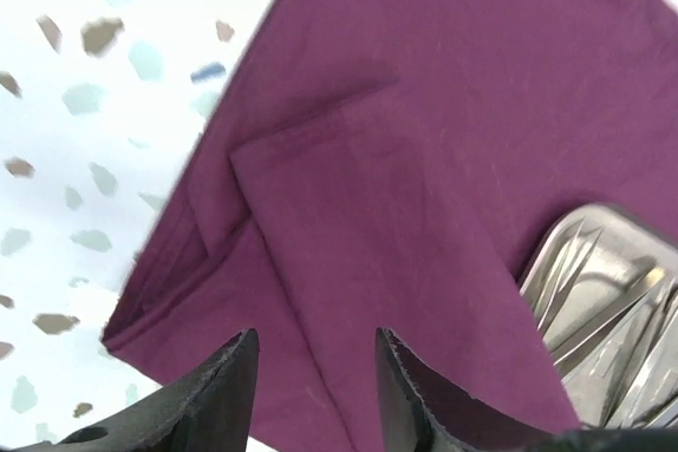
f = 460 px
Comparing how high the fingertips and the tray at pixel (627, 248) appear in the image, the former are lower.
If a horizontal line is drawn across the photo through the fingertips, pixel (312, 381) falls below it.
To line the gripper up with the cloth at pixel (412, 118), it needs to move 2 in to the right.
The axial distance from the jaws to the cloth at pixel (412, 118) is 5 in.
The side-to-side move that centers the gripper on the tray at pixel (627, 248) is 7 in to the right.
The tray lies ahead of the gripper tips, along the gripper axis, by 4 in.
